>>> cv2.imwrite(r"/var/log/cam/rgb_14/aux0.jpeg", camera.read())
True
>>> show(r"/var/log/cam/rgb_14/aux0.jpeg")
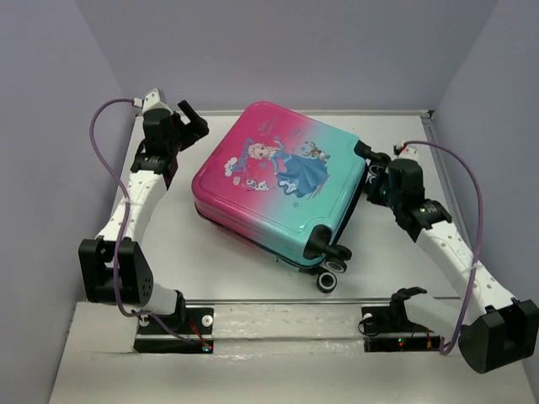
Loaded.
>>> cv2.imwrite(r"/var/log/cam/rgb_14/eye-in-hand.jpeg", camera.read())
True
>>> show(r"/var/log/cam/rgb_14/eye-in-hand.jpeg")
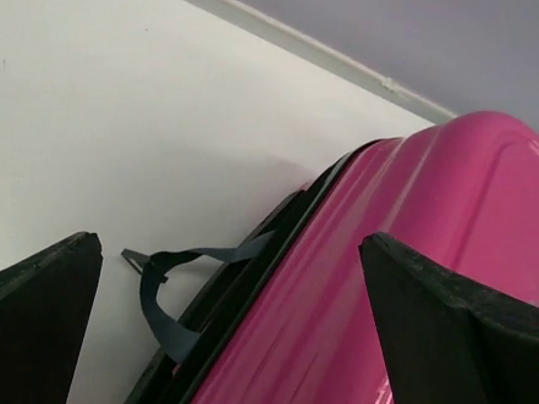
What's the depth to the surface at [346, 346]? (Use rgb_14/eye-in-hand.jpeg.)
Estimated at 0.194 metres.
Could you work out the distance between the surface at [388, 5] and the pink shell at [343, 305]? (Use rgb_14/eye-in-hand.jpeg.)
I'd say 0.382 metres.
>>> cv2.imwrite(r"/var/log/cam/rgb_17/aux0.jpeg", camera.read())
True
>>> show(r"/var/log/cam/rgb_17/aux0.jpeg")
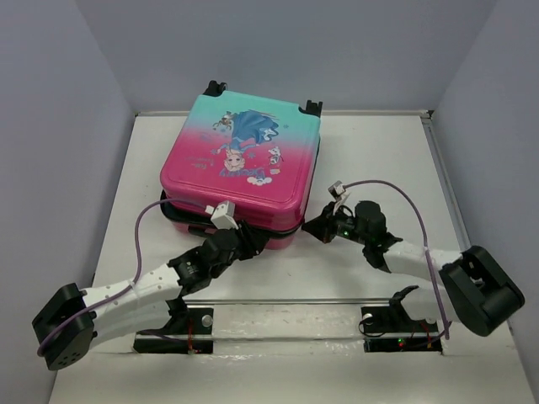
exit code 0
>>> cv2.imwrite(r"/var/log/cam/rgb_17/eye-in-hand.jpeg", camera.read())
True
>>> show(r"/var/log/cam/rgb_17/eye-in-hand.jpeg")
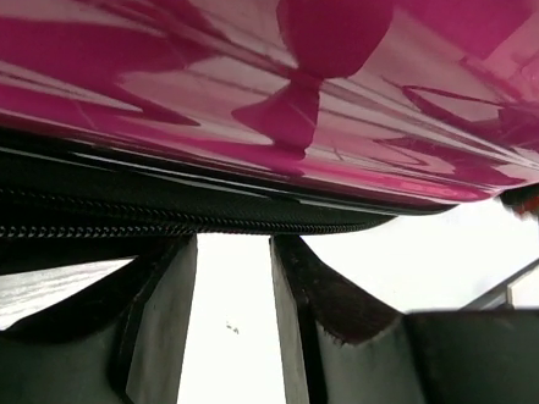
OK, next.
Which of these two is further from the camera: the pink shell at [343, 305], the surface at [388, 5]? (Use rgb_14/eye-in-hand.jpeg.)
The more distant is the surface at [388, 5].
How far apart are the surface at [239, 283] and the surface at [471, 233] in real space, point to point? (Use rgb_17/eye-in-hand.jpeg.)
0.327 metres or so.
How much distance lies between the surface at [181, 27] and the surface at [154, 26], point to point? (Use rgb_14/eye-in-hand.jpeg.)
The distance is about 0.027 metres.
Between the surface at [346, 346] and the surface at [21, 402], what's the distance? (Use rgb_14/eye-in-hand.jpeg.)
About 0.127 metres.
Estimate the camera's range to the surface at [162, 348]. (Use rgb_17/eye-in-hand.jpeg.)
The depth is 0.118 metres.
